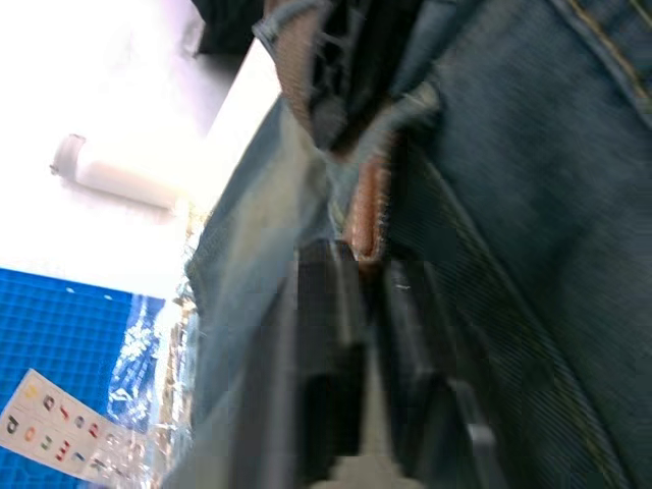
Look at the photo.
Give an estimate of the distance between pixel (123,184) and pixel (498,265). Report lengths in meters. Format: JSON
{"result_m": 0.623}
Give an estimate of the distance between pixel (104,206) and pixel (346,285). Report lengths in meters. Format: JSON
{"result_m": 0.627}
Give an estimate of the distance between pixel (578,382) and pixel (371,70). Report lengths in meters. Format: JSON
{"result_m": 0.092}
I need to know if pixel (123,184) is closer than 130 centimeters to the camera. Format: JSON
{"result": true}
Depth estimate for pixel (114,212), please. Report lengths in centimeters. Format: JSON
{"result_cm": 60.2}
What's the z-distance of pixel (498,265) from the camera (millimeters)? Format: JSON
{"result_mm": 89}
